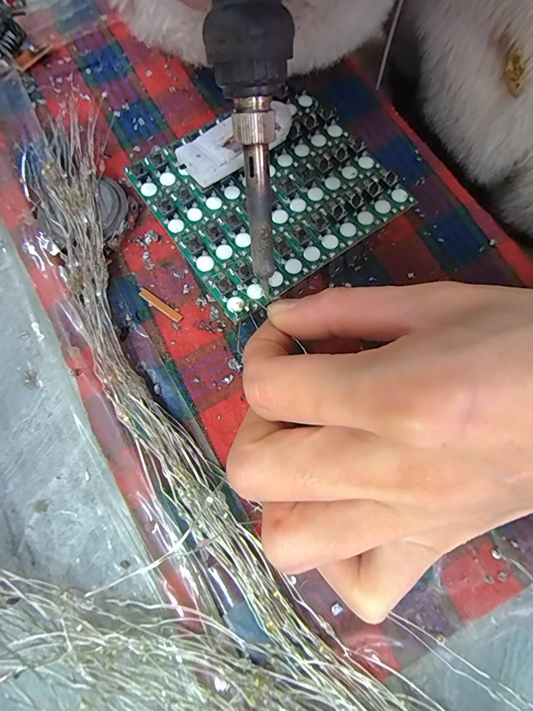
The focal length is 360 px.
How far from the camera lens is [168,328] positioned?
154 millimetres

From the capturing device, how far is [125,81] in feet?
0.64

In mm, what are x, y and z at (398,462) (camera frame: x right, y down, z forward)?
(29, 24, 79)

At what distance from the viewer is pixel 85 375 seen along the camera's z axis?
0.473 feet

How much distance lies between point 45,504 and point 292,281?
12.9 centimetres

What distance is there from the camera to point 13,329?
0.16 m

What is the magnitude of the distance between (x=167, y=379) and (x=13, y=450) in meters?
0.07

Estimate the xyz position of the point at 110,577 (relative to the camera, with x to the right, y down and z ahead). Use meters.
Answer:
(-0.057, 0.081, 0.130)

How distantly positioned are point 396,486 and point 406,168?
15.8 centimetres

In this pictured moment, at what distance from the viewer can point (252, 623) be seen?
0.12 meters

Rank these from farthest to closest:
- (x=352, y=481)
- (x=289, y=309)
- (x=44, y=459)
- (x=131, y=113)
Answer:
(x=131, y=113), (x=44, y=459), (x=289, y=309), (x=352, y=481)

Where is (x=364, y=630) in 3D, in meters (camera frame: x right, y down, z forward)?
(0.033, 0.093, 0.121)

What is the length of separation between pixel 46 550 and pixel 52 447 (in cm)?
3.7

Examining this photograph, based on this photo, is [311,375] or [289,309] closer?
[311,375]

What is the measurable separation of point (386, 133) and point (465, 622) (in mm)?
209

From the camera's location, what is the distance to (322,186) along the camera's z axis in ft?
0.51

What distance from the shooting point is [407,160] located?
17.5 cm

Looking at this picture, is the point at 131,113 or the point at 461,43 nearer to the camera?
the point at 461,43

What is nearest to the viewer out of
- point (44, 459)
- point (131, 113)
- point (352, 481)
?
point (352, 481)

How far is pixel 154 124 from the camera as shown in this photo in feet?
0.61

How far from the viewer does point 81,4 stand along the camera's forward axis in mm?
210

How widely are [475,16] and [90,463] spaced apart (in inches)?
9.23

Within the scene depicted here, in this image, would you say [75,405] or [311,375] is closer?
[311,375]
